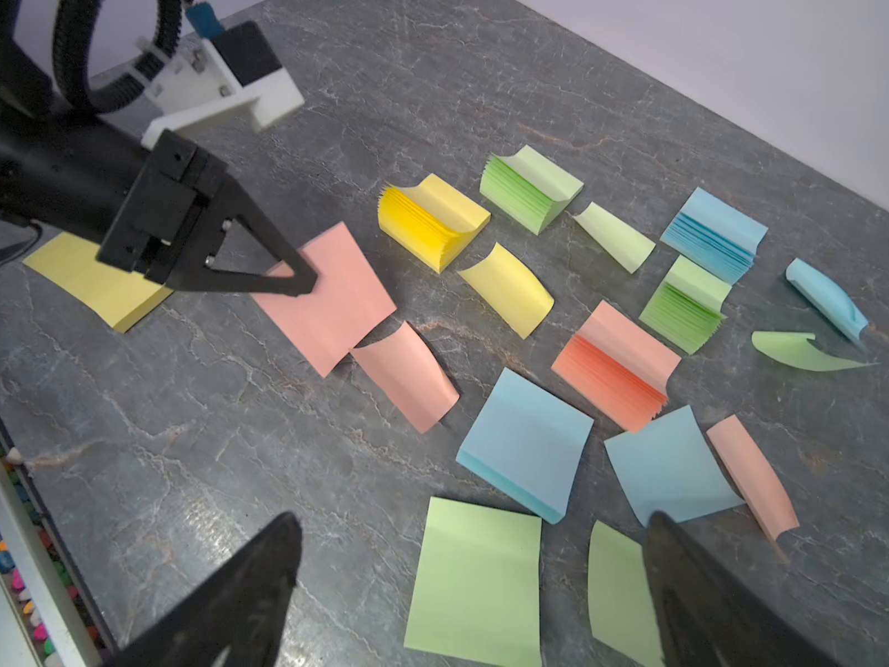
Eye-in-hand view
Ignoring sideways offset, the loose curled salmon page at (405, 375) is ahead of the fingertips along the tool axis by 190 mm.
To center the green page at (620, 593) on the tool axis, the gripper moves 99 mm to the right and 169 mm down.
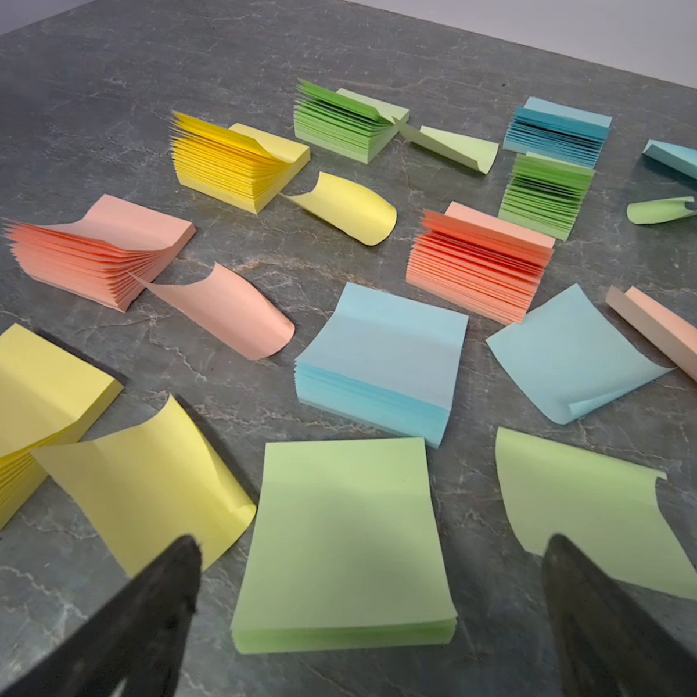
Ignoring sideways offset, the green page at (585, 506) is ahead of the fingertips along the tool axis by 66 mm.
